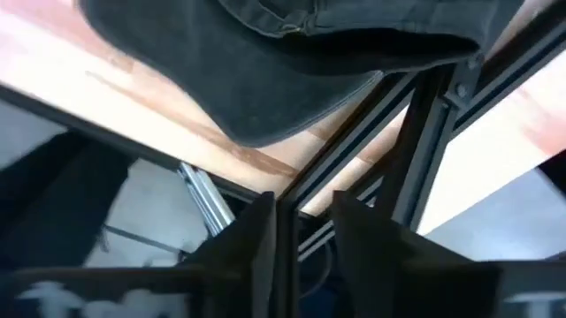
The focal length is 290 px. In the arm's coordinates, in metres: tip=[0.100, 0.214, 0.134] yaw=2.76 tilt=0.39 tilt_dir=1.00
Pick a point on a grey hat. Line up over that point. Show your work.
Grey hat: at (271, 60)
Spot straight below the gripper: (310, 85)
Error right in the image ~ -0.025 m
Error up in the image ~ 0.007 m
Image right, in the arm's axes = (cos(yaw), sin(yaw)) = (cos(2.76), sin(2.76)) = (-0.928, 0.372)
Image up, in the arm's axes = (-sin(yaw), cos(yaw)) = (-0.372, -0.928)
Move = error right * image right + error up * image up = -0.025 * (-0.928, 0.372) + 0.007 * (-0.372, -0.928) = (0.021, -0.016) m
Goal = tip + move = (0.100, 0.214) + (0.021, -0.016) = (0.121, 0.198) m
Distance to move = sqrt(0.021**2 + (-0.016)**2) = 0.026 m
Already lined up (within 0.02 m)? 0.026 >= 0.02, so no
